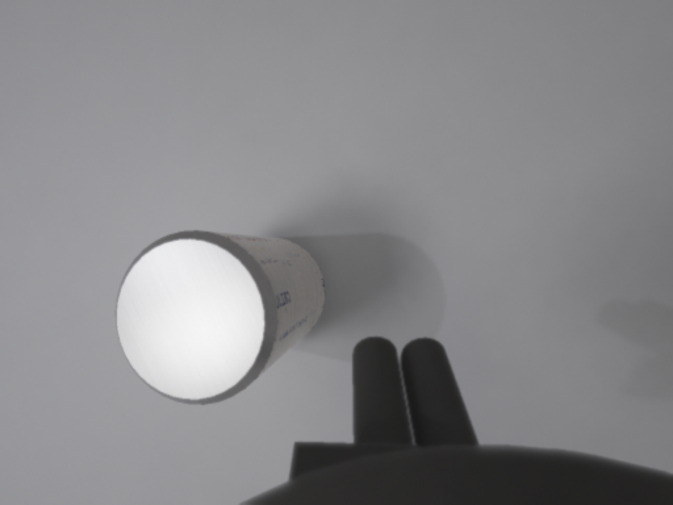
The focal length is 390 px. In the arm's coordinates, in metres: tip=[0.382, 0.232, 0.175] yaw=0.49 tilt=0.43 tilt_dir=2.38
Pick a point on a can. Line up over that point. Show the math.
Can: pixel (214, 311)
Where the gripper would land: (399, 295)
Gap right in the image ≈ -0.074 m
Gap up in the image ≈ 0.004 m
Image right, in the arm's axes = (cos(yaw), sin(yaw)) = (cos(0.49), sin(0.49)) = (0.882, 0.471)
Image up, in the arm's axes = (-sin(yaw), cos(yaw)) = (-0.471, 0.882)
Move = gap right × image right + gap up × image up = -0.074 × (0.882, 0.471) + 0.004 × (-0.471, 0.882) = (-0.067, -0.031) m
Target = tip + move = (0.382, 0.232) + (-0.067, -0.031) = (0.315, 0.201) m
Distance to move = √((-0.067)² + (-0.031)²) = 0.074 m
Lined up already (within 0.02 m)? 0.074 ≥ 0.02, so no
